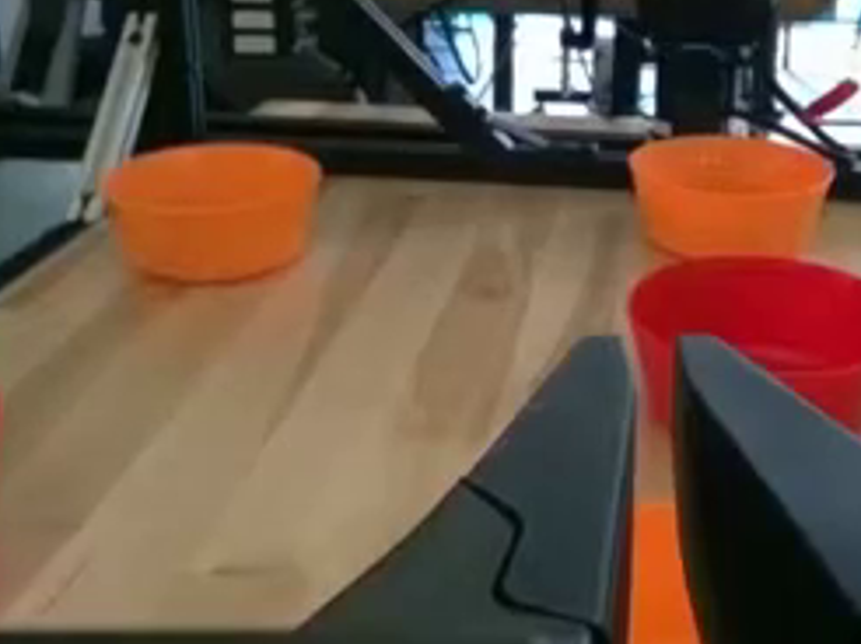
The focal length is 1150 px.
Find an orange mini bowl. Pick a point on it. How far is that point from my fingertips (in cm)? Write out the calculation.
Where the fingertips would meet: pixel (676, 399), depth ≈ 10.9 cm
Orange mini bowl: pixel (239, 222), depth ≈ 60.0 cm
Forward = object depth - fingertip depth = 60.0 - 10.9 = 49.1 cm
Right of the fingertips ≈ -18.2 cm
Down from the fingertips ≈ -1.0 cm
Distance = sqrt(forward^2 + right^2 + down^2) = sqrt(49.1^2 + (-18.2)^2 + (-1.0)^2) = 52.4 cm
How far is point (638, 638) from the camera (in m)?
0.342
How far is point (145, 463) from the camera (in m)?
0.442
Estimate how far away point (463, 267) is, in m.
0.636
